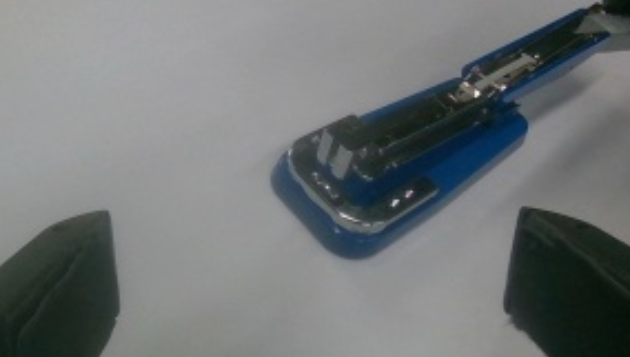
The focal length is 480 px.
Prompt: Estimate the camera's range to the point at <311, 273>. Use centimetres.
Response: 18.2 cm.

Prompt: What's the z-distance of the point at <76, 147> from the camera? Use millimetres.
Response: Close to 198 mm.

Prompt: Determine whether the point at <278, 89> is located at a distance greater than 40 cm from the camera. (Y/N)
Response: N.

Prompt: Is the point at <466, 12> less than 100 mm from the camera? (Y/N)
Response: N.

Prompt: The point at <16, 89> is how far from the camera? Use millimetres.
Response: The camera is 213 mm from the point at <16, 89>.

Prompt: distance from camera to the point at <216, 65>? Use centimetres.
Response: Close to 25.4 cm.

